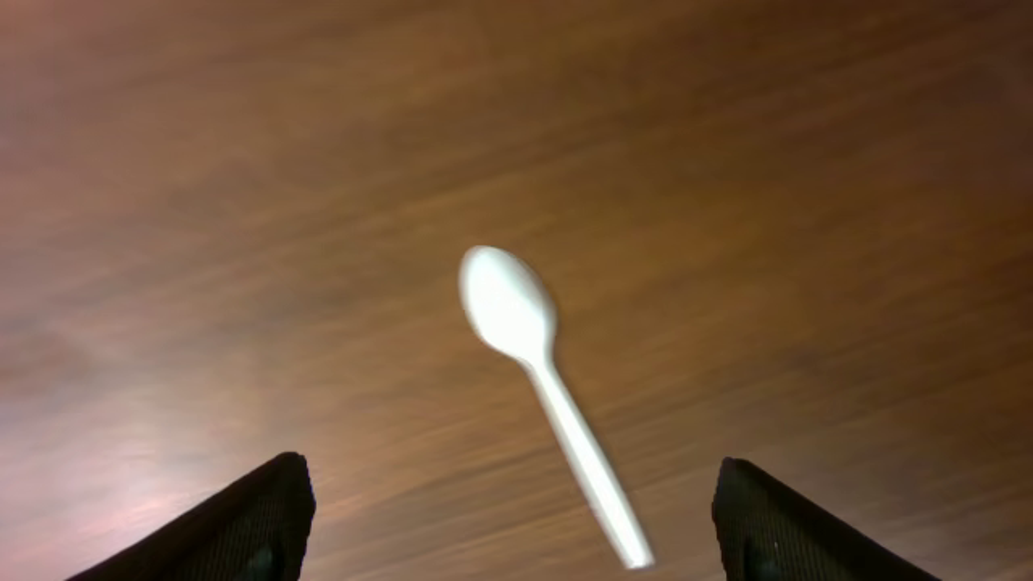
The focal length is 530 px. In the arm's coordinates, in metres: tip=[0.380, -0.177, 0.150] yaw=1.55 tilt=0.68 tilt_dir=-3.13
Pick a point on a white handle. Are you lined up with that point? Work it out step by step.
White handle: pixel (601, 486)
Where the gripper would land if it went straight down: (522, 446)
Error right in the picture ≈ 0.036 m
Error up in the picture ≈ -0.018 m
Picture right, in the arm's axes = (cos(yaw), sin(yaw)) = (cos(1.55), sin(1.55)) = (0.021, 1.000)
Picture up, in the arm's axes = (-sin(yaw), cos(yaw)) = (-1.000, 0.021)
Move = error right · picture right + error up · picture up = 0.036 · (0.021, 1.000) + (-0.018) · (-1.000, 0.021) = (0.019, 0.036) m
Target = tip + move = (0.380, -0.177) + (0.019, 0.036) = (0.399, -0.141) m
Distance to move = √(0.019² + 0.036²) = 0.041 m
Lined up (within 0.02 m)? 0.041 ≥ 0.02, so no
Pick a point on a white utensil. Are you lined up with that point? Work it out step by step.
White utensil: pixel (507, 305)
Where the gripper would land if it went straight down: (522, 446)
Error right in the picture ≈ -0.008 m
Error up in the picture ≈ 0.069 m
Picture right, in the arm's axes = (cos(yaw), sin(yaw)) = (cos(1.55), sin(1.55)) = (0.021, 1.000)
Picture up, in the arm's axes = (-sin(yaw), cos(yaw)) = (-1.000, 0.021)
Move = error right · picture right + error up · picture up = -0.008 · (0.021, 1.000) + 0.069 · (-1.000, 0.021) = (-0.069, -0.007) m
Target = tip + move = (0.380, -0.177) + (-0.069, -0.007) = (0.311, -0.184) m
Distance to move = √((-0.069)² + (-0.007)²) = 0.069 m
Lined up (within 0.02 m)? 0.069 ≥ 0.02, so no
